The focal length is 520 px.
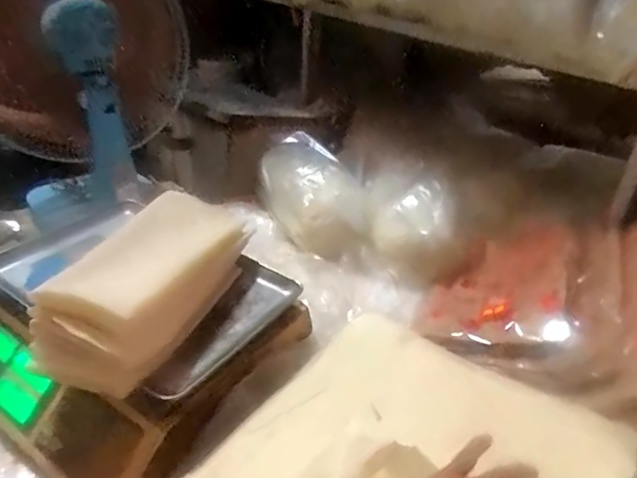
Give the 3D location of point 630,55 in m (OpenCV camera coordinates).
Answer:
(0.397, -0.234, 0.666)

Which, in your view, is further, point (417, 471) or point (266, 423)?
point (266, 423)

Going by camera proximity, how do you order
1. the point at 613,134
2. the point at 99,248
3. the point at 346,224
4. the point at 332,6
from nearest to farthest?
the point at 99,248, the point at 346,224, the point at 332,6, the point at 613,134

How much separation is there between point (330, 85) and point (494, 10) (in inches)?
16.17

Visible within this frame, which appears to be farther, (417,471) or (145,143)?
(145,143)

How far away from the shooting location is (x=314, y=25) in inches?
44.38

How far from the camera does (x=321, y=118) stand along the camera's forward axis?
45.34 inches

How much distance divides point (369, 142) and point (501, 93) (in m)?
0.30

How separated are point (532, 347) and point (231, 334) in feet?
1.17

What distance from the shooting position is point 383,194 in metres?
1.03

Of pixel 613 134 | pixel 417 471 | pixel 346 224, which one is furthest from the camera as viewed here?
pixel 613 134

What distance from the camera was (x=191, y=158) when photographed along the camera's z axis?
3.719ft

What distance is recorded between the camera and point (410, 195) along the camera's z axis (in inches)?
32.80

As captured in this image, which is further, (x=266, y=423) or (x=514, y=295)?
(x=514, y=295)

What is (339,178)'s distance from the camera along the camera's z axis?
861 mm

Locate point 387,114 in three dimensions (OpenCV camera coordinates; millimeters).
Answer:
(147, -266, 1117)

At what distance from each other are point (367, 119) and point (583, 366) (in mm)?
707

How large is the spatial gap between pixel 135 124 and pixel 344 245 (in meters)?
0.51

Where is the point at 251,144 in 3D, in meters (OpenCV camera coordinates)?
(-0.146, -0.206, 1.136)

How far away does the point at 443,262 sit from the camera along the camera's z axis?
2.615 feet

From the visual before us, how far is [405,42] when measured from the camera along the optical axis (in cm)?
104.9

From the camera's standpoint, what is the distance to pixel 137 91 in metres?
1.00

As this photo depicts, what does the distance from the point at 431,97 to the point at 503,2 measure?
0.26 metres
